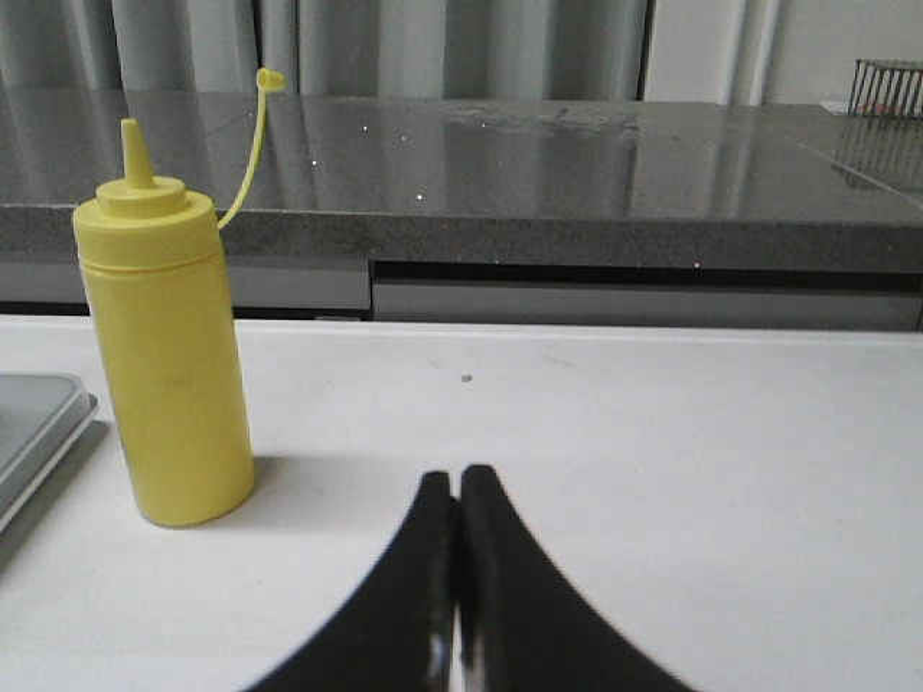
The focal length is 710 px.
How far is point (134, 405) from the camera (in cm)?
34.1
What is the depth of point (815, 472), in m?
0.42
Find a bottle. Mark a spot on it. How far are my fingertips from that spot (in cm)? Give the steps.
Where the fingertips would meet: pixel (475, 524), depth ≈ 11.7 cm
Bottle: pixel (149, 241), depth ≈ 31.1 cm
Ahead = object depth - fingertip depth = 31.1 - 11.7 = 19.4 cm
Right of the fingertips ≈ -13.7 cm
Down from the fingertips ≈ -7.0 cm
Distance = sqrt(ahead^2 + right^2 + down^2) = sqrt(19.4^2 + (-13.7)^2 + (-7.0)^2) = 24.8 cm
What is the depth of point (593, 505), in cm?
39.6
